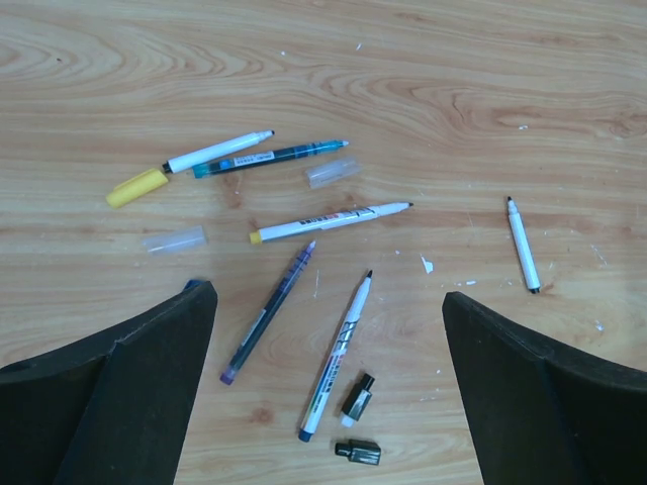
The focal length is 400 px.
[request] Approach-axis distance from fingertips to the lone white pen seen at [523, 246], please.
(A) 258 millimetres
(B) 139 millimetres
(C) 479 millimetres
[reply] B
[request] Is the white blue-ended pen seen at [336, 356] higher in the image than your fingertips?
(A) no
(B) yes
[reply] A
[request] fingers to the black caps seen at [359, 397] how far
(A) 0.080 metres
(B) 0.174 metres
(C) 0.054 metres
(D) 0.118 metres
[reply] B
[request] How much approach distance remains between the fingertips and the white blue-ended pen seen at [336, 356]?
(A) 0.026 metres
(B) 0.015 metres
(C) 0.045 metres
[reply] C
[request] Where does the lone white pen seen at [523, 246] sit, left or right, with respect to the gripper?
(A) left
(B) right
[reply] B
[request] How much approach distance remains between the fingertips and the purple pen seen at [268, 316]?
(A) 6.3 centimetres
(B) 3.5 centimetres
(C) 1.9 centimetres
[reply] A
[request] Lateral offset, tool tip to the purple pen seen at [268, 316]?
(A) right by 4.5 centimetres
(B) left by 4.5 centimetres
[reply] B
